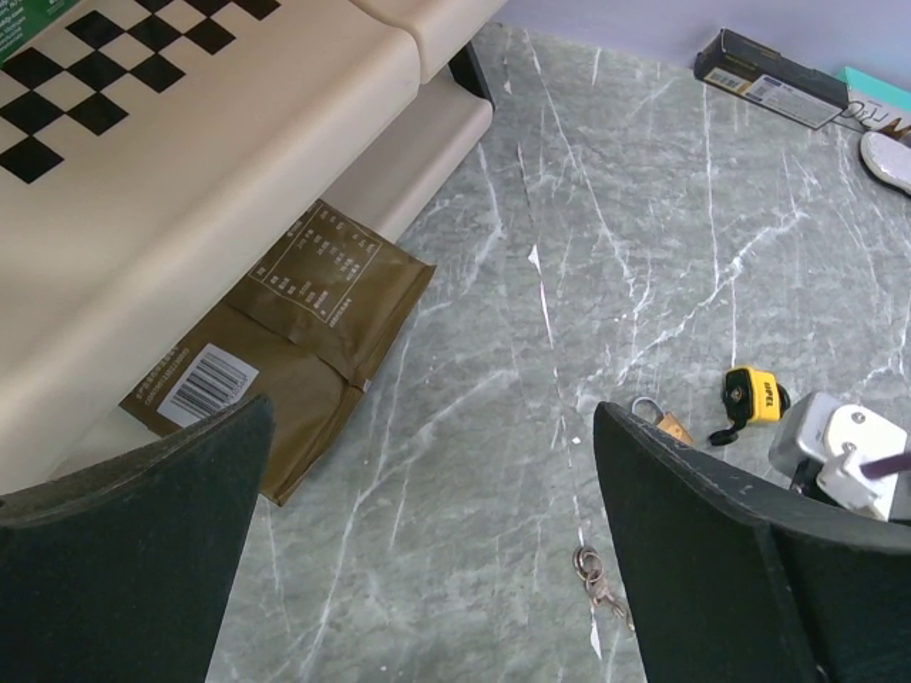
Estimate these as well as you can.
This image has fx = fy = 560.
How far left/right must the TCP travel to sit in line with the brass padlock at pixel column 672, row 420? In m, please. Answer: Right 0.184 m
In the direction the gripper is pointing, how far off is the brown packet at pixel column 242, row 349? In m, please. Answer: Approximately 0.121 m
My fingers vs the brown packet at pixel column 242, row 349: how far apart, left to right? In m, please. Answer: Left 0.119 m
